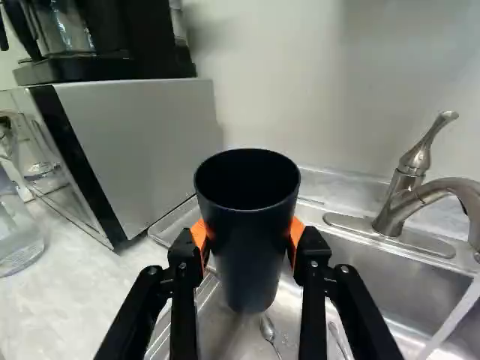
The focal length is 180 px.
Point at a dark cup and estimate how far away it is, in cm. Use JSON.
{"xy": [245, 187], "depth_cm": 17.7}
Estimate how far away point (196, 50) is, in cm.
52.7
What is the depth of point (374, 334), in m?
0.08
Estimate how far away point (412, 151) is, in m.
0.32
